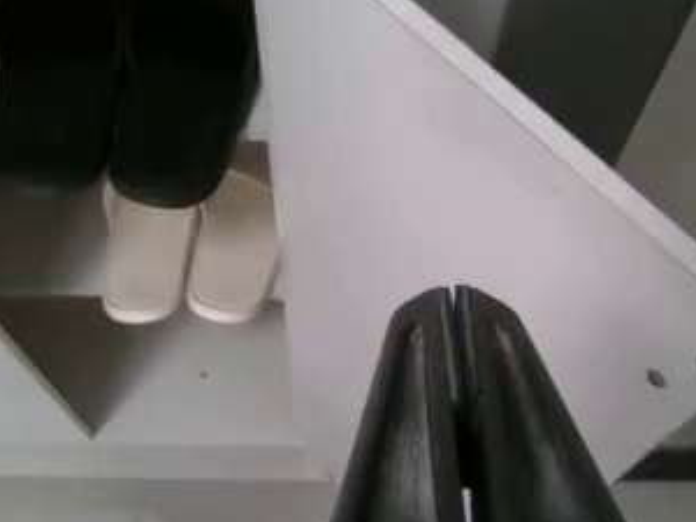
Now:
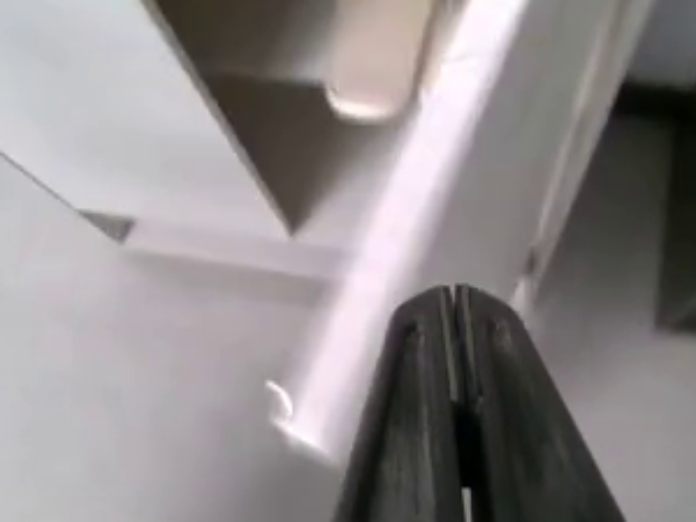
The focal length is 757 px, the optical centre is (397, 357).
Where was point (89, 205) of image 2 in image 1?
out of view
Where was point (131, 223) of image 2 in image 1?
out of view
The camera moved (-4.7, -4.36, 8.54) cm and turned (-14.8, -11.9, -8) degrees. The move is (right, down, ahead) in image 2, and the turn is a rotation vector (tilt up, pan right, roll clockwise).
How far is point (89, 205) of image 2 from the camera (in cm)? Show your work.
Match in image 1: out of view, so can't triangulate
Depth ≈ 90.0 cm
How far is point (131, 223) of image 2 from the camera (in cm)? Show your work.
Match in image 1: out of view, so can't triangulate
Depth ≈ 99.8 cm
